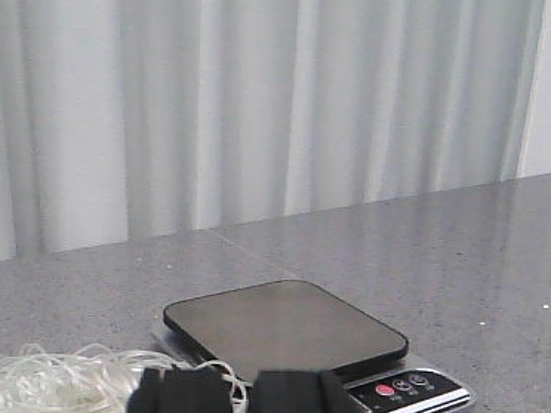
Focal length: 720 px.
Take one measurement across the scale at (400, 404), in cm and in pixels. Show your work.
Physical span ~ 22.2 cm
Edge pixels: (189, 299), (469, 406)
Span in the image = sqrt((469 - 189)**2 + (406 - 299)**2) = 300 px
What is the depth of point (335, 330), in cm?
51.7
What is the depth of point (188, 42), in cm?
79.4
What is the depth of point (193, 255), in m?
0.78
